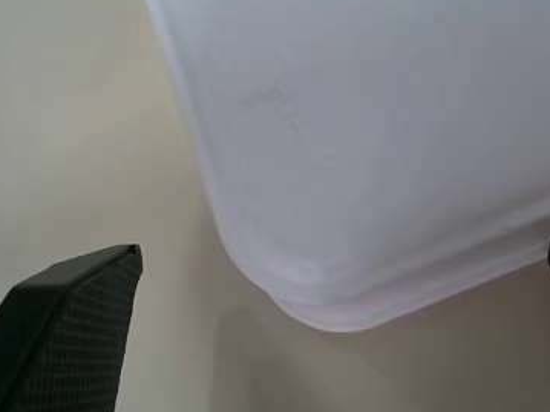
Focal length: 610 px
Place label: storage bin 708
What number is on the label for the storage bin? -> The storage bin's label says 708.
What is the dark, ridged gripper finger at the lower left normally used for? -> Gripping and holding things
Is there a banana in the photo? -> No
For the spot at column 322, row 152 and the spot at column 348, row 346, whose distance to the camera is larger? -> Probably the spot at column 348, row 346.
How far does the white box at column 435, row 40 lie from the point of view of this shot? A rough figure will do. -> 10 cm, roughly.
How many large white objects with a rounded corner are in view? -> One
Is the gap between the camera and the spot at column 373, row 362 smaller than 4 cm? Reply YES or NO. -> NO
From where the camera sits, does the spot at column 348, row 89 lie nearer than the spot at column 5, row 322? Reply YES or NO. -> NO
